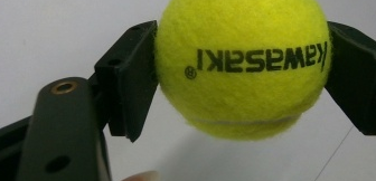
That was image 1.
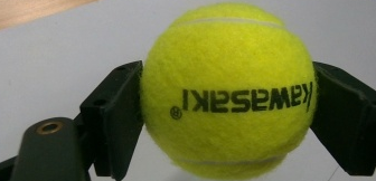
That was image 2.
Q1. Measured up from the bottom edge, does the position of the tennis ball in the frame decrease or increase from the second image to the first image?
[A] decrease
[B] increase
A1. B

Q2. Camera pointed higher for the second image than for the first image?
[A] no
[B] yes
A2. B

